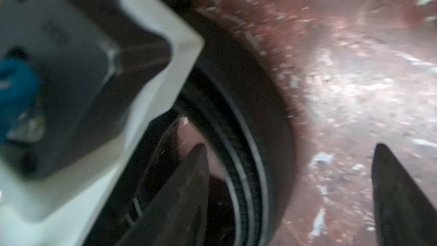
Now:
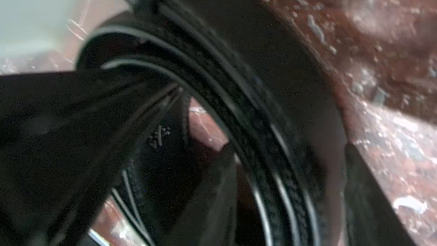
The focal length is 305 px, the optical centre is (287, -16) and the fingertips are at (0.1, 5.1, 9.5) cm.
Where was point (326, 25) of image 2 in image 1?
[257, 36]
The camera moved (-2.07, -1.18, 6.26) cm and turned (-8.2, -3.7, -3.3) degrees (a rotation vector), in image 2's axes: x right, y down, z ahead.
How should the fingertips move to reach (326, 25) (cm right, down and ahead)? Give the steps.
Match in image 1: (257, 36)
Lens distortion: small
With the camera's turn undone = (257, 36) rotated by (8.2, 3.7, 3.3) degrees = (275, -9)
Shift in x = 275 - 326 = -51 px
Pixels from centre = 275 - 287 = -12 px
Depth = (focal length × move right - pixels from centre × move ahead) / shift = (305 × (-2.07) - (-12) × 6.26) / (-51) = (-631.35 - (-75.12)) / (-51) = -556.23 / (-51) = 10.9 cm
Right of the camera ≈ 1.4 cm
Down from the camera ≈ 1.3 cm
From the fingertips = (right, down, depth) - fingertips = (1.4, 1.3, 10.9) - (0.1, 5.1, 9.5) = (1.3, -3.8, 1.4) cm
If I closed now, would that point be between the fingertips? no
